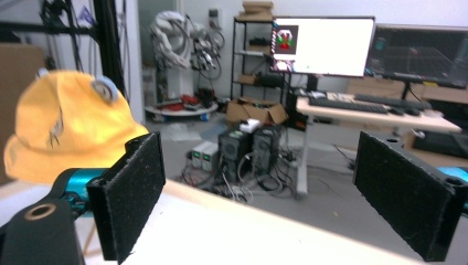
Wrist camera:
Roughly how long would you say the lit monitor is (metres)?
0.60 meters.

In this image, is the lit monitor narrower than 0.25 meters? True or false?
False.

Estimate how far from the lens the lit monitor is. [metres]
1.54 meters.

